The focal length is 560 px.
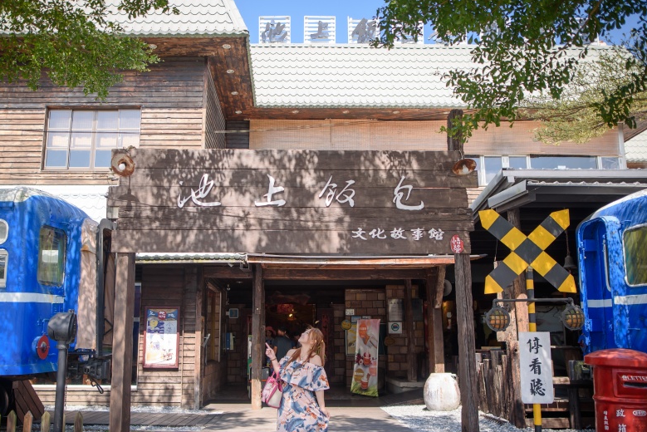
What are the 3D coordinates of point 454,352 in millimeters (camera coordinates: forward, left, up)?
(16515, -3838, -4021)

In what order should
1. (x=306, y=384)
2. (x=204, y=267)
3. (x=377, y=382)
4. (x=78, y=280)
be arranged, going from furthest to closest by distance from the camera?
(x=377, y=382) → (x=204, y=267) → (x=78, y=280) → (x=306, y=384)

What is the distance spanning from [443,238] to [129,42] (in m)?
6.23

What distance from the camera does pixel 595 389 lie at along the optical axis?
590cm

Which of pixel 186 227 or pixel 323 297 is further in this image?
pixel 323 297

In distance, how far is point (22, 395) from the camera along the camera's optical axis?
844 centimetres

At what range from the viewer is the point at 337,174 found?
6.08 meters

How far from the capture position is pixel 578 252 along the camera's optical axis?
8701 millimetres

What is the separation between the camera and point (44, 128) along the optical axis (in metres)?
12.1

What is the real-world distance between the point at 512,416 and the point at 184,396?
248 inches

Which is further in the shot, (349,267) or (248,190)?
(349,267)

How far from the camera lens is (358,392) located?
13.8 m

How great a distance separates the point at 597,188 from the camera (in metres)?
8.90

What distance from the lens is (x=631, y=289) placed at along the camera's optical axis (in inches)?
299

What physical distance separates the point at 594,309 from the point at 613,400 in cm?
292

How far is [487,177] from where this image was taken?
49.7 ft

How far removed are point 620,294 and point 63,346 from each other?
703 centimetres

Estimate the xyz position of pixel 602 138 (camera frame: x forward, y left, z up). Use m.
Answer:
(15.71, -7.52, 2.08)

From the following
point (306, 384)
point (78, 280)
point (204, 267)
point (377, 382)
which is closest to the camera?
point (306, 384)

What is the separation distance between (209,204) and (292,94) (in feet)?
31.4

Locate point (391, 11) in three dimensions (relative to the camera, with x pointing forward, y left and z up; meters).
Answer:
(7.19, -0.85, 2.57)

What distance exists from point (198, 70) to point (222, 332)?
23.4 ft

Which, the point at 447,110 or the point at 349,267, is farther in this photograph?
the point at 447,110
